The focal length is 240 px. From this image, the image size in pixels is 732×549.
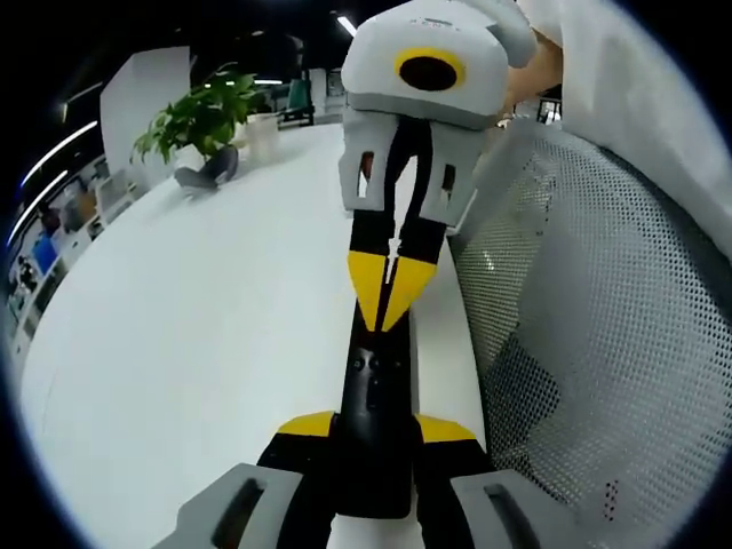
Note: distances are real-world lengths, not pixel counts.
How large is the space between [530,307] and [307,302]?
7.00 inches

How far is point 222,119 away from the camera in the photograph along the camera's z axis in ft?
1.184

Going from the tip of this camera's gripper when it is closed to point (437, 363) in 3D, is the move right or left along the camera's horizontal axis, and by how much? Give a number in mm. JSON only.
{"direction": "right", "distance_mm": 41}

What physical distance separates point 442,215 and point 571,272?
0.340ft

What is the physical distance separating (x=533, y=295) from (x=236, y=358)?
9.03 inches

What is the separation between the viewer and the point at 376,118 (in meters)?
0.110

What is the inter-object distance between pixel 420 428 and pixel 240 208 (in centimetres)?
39.1

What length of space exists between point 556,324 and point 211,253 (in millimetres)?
358

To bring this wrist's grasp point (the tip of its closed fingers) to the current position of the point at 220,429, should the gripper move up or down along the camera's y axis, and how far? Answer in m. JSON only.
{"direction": "down", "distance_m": 0.036}

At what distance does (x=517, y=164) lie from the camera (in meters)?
0.178

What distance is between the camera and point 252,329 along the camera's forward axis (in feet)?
0.555

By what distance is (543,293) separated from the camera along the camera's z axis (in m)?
0.151

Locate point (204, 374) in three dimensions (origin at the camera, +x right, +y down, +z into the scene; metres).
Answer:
(-0.130, 0.059, 0.139)

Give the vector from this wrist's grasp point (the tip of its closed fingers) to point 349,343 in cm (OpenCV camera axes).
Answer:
(-1.8, -1.7, 4.0)

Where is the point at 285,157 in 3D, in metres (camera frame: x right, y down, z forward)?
(-0.267, -0.394, 0.571)

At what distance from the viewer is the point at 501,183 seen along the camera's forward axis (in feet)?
0.653

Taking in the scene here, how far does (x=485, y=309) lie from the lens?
0.670 feet

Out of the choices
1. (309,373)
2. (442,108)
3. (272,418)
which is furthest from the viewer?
(309,373)

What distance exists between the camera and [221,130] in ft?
1.253

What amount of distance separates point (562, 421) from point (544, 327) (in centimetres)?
7.1

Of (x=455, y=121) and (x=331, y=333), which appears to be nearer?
(x=455, y=121)

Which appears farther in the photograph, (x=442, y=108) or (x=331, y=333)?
(x=331, y=333)

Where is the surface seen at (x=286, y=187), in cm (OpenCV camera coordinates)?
(-16.6, -19.5, 38.0)

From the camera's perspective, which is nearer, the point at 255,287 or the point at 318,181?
the point at 255,287

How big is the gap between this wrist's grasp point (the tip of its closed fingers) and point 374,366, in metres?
0.016

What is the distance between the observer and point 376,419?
114mm

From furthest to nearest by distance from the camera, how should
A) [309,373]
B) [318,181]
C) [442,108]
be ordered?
[318,181] > [309,373] > [442,108]
